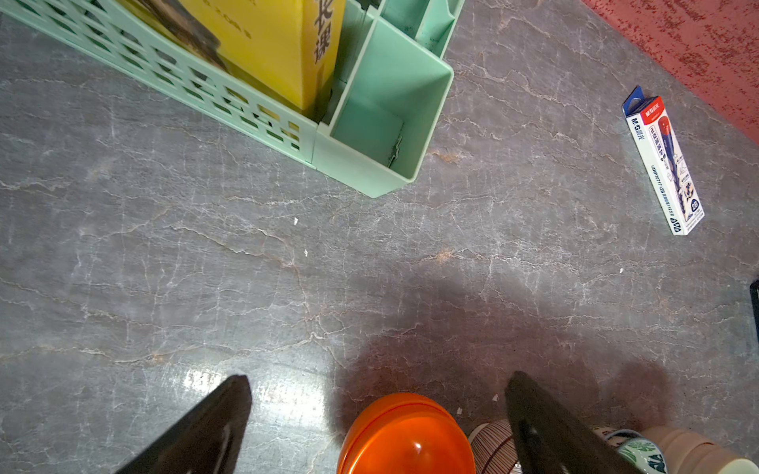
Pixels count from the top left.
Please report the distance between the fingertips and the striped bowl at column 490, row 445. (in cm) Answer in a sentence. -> The separation between the fingertips and the striped bowl at column 490, row 445 measures 22.4 cm.
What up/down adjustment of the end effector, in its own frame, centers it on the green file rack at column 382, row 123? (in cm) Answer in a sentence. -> The TCP, moving up or down in the end effector's frame to center on the green file rack at column 382, row 123, needs to go 6.2 cm up.
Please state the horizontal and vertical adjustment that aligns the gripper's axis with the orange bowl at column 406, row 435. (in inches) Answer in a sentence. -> To line the gripper up with the orange bowl at column 406, row 435 in its own frame, it should move 0.9 in to the right and 5.4 in down.
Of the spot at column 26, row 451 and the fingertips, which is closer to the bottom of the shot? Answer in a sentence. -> The spot at column 26, row 451 is closer to the bottom edge than the fingertips.
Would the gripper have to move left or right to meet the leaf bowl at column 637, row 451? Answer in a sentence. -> With the gripper as reference, the leaf bowl at column 637, row 451 sits to the right.
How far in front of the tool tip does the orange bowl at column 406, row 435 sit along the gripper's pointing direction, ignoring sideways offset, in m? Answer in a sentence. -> The axial distance from the jaws to the orange bowl at column 406, row 435 is 0.057 m.
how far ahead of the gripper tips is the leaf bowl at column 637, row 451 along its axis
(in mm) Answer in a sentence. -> The gripper's remaining advance to be level with the leaf bowl at column 637, row 451 is 103 mm.
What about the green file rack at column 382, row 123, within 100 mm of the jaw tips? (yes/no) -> no
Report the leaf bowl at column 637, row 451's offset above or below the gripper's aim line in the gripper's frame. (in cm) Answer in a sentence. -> The gripper's vertical error to the leaf bowl at column 637, row 451, expressed in its own frame, is 25.5 cm down.
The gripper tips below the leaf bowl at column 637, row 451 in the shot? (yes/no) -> No.
